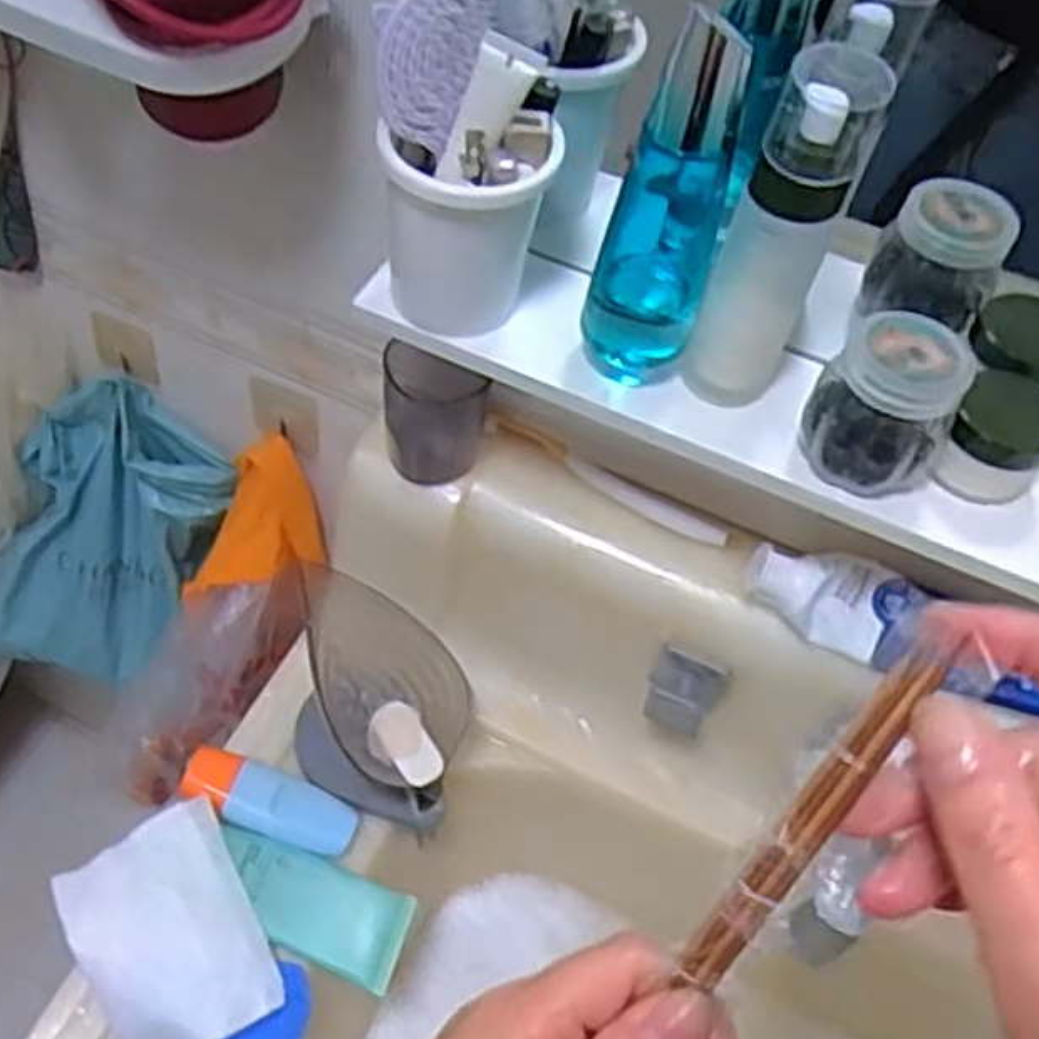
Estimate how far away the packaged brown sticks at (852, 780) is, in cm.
27.6
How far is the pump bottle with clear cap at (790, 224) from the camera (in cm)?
50.1
